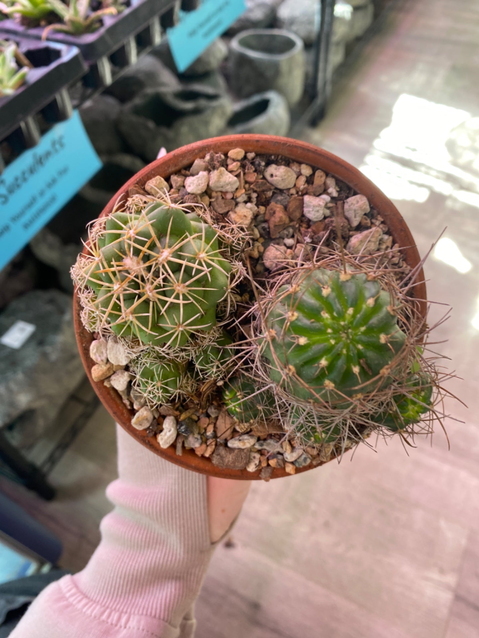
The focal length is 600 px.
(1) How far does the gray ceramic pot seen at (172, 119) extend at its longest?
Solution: Around 16.3 centimeters, longest side.
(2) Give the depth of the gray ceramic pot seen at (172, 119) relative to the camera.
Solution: 88.9 centimeters or so.
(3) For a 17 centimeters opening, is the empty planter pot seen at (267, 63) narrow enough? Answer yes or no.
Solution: yes
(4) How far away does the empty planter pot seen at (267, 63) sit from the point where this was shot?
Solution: The camera is 91.7 centimeters from the empty planter pot seen at (267, 63).
